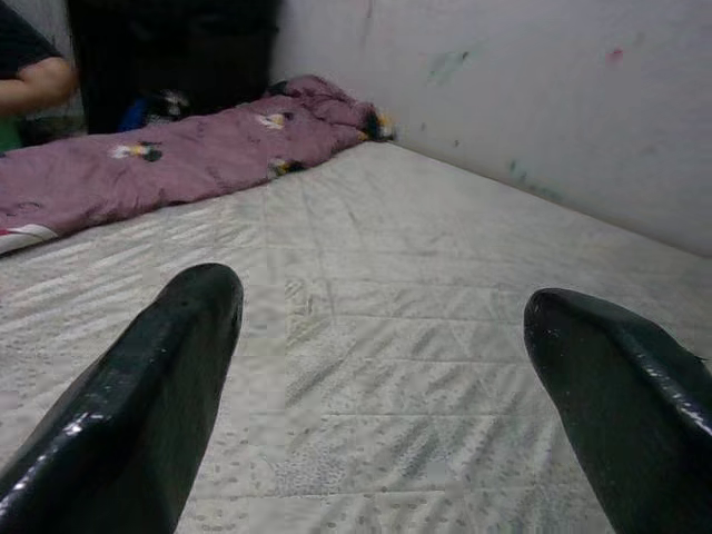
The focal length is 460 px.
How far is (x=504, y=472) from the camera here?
0.514 meters

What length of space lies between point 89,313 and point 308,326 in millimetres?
306

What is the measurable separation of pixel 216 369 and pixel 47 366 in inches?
22.76

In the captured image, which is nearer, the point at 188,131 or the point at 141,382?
the point at 141,382

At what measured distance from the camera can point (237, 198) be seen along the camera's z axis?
996 millimetres

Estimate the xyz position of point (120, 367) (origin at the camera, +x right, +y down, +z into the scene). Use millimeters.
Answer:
(-33, 14, 62)

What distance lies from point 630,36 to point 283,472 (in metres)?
1.215

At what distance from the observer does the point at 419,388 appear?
60.1cm

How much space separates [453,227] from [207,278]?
0.978 meters

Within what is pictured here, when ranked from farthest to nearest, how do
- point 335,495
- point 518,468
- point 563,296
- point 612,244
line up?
point 612,244, point 518,468, point 335,495, point 563,296

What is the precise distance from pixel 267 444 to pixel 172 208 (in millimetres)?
591

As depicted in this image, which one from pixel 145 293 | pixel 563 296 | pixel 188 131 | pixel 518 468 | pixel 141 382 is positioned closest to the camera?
pixel 141 382

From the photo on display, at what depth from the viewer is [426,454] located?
518mm

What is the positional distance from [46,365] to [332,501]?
0.378 meters

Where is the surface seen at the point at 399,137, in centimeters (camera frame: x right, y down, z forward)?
(14.3, -43.0, 150.6)

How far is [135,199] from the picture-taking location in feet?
2.858

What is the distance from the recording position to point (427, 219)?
41.14 inches

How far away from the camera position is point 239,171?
1070 mm

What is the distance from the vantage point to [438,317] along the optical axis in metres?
0.740

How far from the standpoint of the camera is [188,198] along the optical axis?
944 mm

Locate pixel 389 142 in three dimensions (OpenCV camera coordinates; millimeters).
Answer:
(108, -408, 1496)

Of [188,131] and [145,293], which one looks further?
[188,131]
